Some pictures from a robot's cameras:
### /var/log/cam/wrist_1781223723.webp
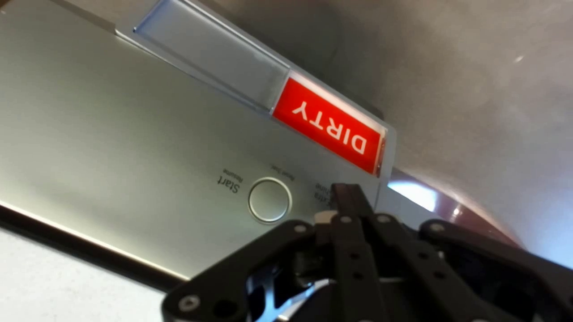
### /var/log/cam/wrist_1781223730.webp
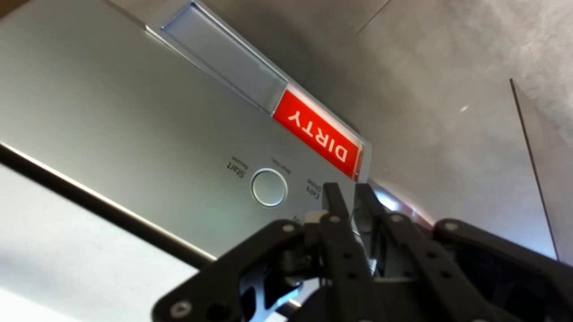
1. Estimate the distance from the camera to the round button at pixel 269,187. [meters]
Roughly 0.187 meters.
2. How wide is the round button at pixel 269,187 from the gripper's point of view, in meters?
My estimate is 0.023 meters.
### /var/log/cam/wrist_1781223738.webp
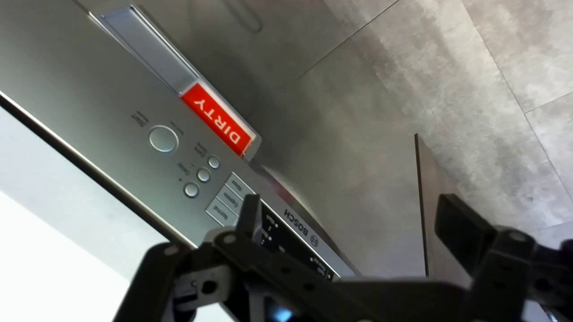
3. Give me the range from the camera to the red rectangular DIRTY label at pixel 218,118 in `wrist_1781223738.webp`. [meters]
I'd say 0.314 meters.
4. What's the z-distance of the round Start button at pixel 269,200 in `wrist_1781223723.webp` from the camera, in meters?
Somewhere near 0.164 meters.
